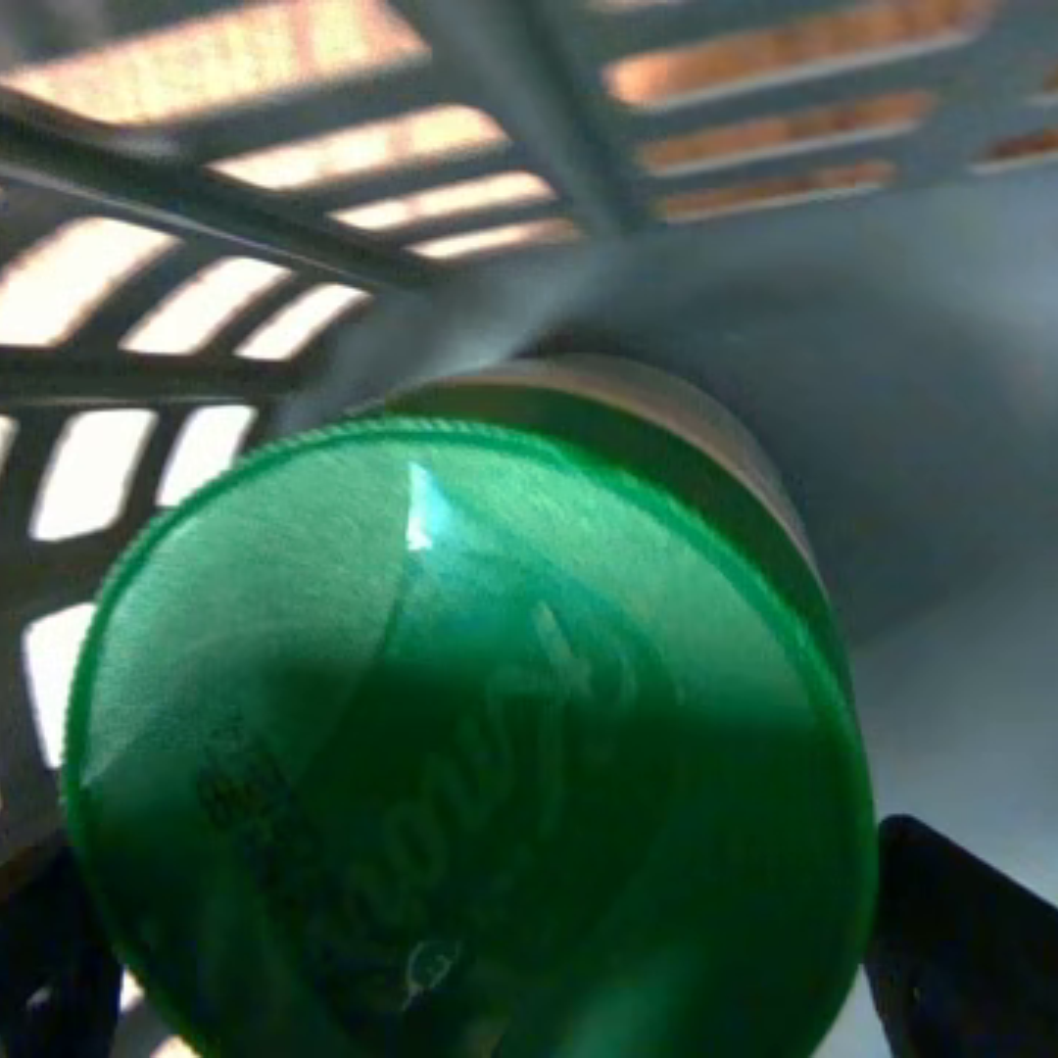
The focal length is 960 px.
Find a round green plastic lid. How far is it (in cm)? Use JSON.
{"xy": [468, 789], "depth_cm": 7.6}
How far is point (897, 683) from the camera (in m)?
0.145
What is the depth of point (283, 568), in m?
0.075
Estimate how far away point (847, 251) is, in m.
0.133
